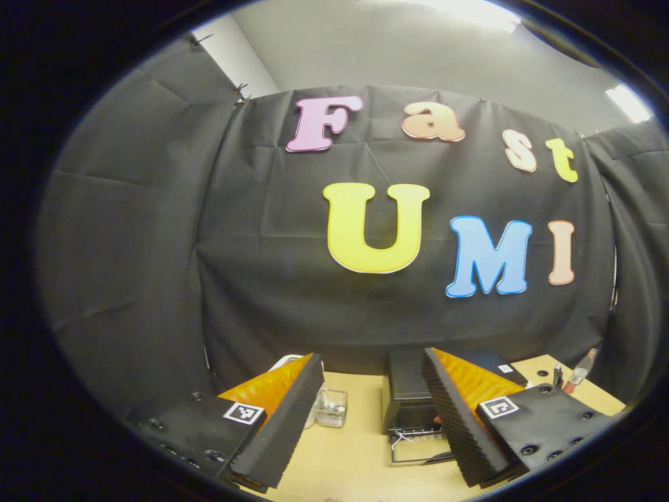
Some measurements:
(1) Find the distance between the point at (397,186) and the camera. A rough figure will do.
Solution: approximately 72 centimetres
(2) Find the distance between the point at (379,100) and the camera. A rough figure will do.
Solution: approximately 75 centimetres
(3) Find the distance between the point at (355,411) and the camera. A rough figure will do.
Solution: approximately 50 centimetres
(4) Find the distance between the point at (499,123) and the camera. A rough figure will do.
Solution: approximately 64 centimetres
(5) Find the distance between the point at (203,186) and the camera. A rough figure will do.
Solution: approximately 76 centimetres
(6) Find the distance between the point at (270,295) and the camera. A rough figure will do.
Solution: approximately 77 centimetres
